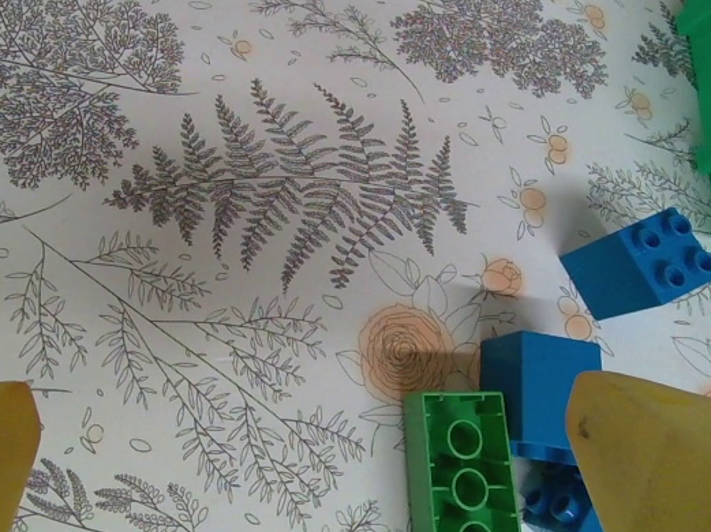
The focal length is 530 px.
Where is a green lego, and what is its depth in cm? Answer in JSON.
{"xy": [464, 468], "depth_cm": 18.6}
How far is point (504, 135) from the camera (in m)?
0.262
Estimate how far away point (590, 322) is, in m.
0.233
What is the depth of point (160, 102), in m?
0.242
